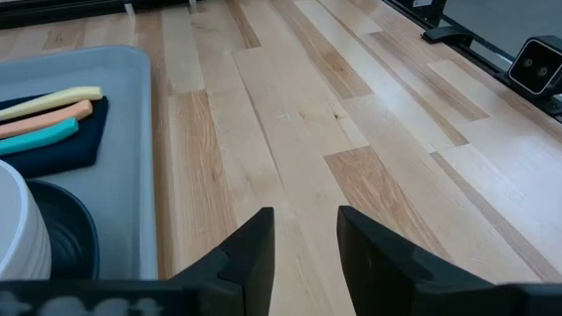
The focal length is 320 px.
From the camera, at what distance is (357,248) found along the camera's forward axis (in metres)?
0.09

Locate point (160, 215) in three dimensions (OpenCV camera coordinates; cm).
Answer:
(-9.4, 4.5, 25.0)

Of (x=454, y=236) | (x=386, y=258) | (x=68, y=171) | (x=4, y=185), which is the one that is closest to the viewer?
(x=386, y=258)

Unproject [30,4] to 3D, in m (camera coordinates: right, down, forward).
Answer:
(-0.425, -0.261, 0.545)

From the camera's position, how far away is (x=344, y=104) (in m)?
0.34

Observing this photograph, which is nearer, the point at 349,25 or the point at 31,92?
the point at 31,92

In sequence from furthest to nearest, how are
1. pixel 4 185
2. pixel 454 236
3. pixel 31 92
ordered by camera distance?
pixel 31 92, pixel 454 236, pixel 4 185

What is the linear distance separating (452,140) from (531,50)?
0.13 meters

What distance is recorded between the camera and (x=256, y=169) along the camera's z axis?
0.28m

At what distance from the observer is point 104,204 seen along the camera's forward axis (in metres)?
0.26

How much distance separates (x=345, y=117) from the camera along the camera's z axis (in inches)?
12.89

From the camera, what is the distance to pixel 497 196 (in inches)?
9.90

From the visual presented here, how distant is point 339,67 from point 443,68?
0.12 metres

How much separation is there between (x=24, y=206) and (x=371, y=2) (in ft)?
1.83

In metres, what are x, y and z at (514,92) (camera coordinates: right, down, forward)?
(0.253, -0.071, 0.348)

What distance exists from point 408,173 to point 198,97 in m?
0.23

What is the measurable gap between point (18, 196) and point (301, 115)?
23.9 centimetres

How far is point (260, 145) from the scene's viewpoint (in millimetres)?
302

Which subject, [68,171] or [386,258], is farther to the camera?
[68,171]

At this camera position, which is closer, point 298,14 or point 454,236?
point 454,236

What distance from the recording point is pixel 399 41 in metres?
0.44

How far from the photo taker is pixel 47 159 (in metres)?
0.28

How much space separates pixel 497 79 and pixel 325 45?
211 mm
